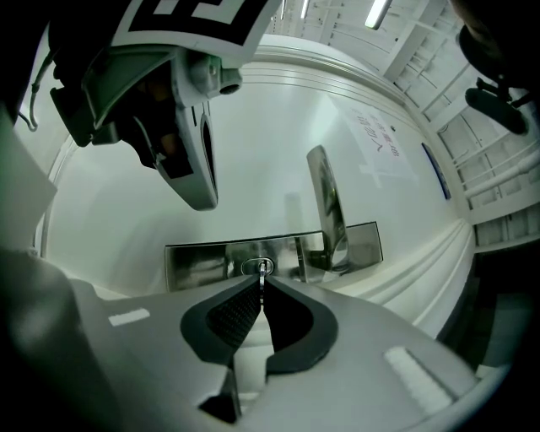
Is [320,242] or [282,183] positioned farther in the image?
[282,183]

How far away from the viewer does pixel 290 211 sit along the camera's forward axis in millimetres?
176

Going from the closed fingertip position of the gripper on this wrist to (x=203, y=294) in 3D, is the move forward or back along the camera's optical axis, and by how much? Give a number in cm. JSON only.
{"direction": "back", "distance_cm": 4.4}

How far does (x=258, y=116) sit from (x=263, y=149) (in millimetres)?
100

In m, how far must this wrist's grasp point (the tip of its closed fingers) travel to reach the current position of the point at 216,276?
0.068

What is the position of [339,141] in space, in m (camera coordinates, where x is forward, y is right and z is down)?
(0.230, 0.150, -0.154)

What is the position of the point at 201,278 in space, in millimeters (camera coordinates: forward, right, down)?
(136, -83, 80)

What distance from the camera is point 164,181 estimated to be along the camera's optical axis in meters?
0.169

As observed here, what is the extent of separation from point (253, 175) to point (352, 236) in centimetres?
17.6

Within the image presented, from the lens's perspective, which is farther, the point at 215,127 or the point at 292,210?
the point at 215,127

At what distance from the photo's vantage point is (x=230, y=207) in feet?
0.558

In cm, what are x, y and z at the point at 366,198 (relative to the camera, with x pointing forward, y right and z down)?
(19.6, 17.6, -2.7)

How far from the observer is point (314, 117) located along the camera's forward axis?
24.5 centimetres

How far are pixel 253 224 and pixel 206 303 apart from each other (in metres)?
0.117

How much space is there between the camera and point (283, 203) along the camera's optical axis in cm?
17.9

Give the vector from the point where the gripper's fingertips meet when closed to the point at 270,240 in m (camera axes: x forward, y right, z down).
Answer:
(0.051, 0.009, -0.020)

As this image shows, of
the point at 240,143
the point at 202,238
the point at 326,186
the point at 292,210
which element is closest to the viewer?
the point at 326,186

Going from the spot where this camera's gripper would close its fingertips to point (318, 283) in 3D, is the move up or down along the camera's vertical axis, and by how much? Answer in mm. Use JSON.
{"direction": "down", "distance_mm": 37}

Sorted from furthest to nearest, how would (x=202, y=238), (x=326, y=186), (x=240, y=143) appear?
(x=240, y=143) > (x=202, y=238) > (x=326, y=186)

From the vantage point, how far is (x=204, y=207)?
120 mm

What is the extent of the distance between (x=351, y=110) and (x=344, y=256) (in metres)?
0.438

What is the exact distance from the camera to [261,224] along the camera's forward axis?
0.547 feet

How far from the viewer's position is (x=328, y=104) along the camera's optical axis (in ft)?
0.901

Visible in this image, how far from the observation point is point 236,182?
0.181 metres

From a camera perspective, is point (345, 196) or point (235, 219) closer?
point (235, 219)

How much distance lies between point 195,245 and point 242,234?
64 mm

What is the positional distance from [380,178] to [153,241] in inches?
16.61
